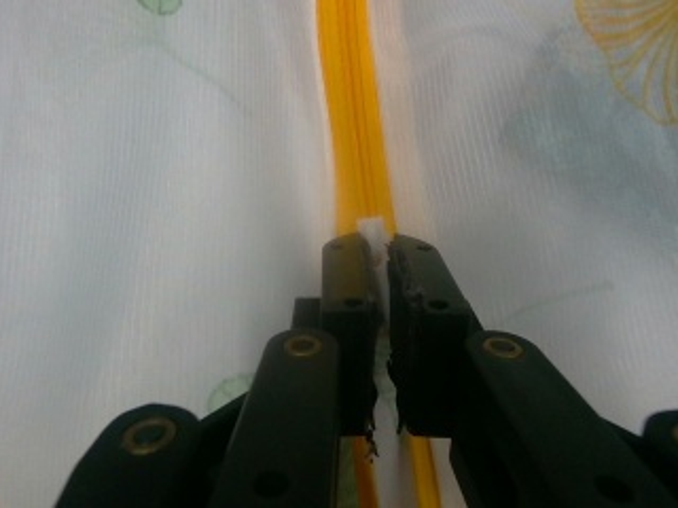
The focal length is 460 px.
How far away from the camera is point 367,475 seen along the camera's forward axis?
0.092 m

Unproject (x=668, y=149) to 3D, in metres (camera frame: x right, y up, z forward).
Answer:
(0.094, 0.030, 0.133)

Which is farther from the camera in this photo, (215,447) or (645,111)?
(645,111)

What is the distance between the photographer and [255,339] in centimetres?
10.5

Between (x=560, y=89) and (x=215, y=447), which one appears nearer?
(x=215, y=447)

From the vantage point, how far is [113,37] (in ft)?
0.400

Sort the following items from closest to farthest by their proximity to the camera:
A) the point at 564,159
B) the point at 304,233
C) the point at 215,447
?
the point at 215,447 → the point at 304,233 → the point at 564,159

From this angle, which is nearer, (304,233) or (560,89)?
(304,233)

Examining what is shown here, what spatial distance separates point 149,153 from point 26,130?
0.110 feet

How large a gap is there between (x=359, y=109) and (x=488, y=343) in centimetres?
7.0

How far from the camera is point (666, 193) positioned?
0.130 m

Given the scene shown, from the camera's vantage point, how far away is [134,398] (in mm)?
112

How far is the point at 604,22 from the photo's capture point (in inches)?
5.47

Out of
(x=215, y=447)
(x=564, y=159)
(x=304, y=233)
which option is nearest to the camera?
(x=215, y=447)

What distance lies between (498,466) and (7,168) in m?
0.132

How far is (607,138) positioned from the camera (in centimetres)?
13.2

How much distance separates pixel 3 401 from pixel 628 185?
0.173 m

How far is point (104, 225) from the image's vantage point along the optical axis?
0.390 ft

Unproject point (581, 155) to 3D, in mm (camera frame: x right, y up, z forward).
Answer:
(69, 28, 131)

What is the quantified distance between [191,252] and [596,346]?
0.361 ft

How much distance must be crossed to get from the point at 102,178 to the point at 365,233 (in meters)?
0.072

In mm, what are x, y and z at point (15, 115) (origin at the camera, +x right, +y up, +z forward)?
(-86, 37, 120)

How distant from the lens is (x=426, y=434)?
80 millimetres
